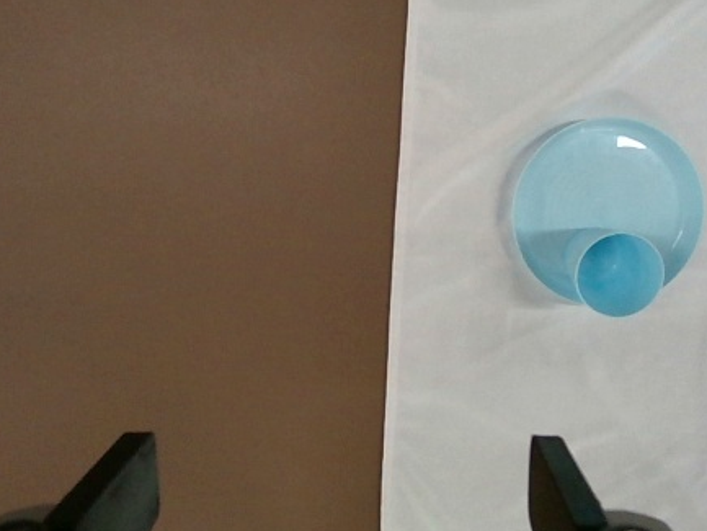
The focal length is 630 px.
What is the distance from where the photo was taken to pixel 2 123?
646 mm

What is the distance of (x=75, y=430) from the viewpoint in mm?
703

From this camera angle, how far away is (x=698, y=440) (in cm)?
65.4

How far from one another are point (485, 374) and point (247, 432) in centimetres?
26.0

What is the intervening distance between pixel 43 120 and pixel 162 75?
0.431 ft

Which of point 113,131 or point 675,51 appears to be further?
point 113,131

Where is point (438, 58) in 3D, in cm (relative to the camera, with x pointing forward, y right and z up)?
(60.1, 8.3, 20.1)

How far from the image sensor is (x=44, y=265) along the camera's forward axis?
26.41 inches

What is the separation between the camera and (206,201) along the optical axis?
64.5cm

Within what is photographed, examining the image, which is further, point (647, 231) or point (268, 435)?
point (268, 435)

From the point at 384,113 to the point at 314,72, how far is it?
0.260 feet

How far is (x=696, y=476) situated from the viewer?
66.1cm

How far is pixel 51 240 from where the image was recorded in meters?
0.665

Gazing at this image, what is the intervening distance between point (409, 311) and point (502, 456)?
18.7 cm

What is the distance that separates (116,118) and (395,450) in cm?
44.6

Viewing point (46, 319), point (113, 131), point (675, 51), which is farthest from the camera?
point (46, 319)

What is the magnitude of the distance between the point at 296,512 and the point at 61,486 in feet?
0.853

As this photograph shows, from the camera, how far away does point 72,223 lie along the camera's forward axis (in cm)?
66.0

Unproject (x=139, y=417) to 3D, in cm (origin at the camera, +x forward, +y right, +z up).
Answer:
(69.5, -22.8, -16.2)

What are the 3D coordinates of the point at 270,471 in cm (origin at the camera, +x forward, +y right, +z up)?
(69.6, -8.9, -22.0)

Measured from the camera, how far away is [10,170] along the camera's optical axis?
25.78 inches

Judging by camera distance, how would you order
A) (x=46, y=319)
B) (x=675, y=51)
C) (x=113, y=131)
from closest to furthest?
(x=675, y=51), (x=113, y=131), (x=46, y=319)
